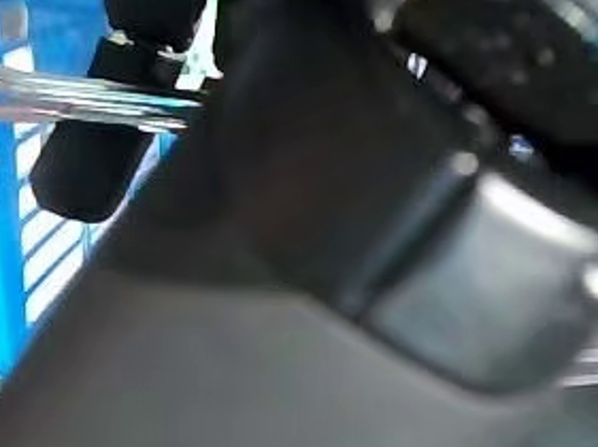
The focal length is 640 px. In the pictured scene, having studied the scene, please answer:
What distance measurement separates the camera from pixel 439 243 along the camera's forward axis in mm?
47

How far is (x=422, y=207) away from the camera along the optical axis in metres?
0.05

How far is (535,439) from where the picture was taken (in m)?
0.89

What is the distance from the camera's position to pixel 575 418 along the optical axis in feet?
2.94

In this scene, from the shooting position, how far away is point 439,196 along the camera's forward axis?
0.154 ft
